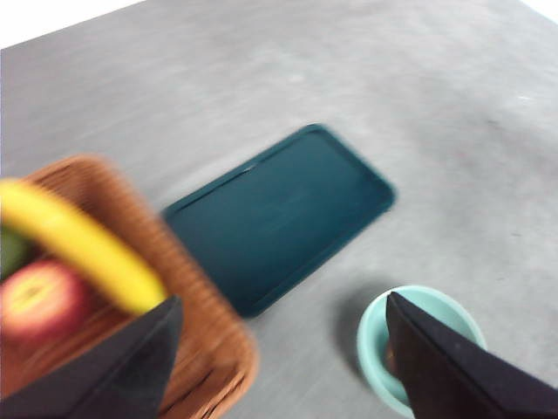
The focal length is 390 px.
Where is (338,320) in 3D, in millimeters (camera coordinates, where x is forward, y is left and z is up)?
(425, -57, -119)

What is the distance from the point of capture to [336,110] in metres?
0.589

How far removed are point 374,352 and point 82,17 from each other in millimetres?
631

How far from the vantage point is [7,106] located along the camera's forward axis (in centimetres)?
51.1

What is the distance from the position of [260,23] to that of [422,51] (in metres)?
0.283

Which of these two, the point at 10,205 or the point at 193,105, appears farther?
the point at 193,105

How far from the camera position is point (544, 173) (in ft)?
1.905

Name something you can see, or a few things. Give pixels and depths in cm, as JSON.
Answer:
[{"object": "basket", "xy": [210, 350], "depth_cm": 37.1}]

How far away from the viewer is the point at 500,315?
45.4cm

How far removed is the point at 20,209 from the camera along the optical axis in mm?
355

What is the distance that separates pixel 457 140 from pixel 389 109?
0.360ft

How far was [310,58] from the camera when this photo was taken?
640mm

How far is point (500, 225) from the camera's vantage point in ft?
1.706

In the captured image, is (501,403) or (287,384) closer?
(501,403)

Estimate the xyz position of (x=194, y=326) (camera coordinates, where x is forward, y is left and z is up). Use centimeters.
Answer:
(37.7, 8.6, -11.0)

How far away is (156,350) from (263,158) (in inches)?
16.87

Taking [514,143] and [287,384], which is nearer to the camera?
[287,384]

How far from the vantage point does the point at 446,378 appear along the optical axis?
85 mm
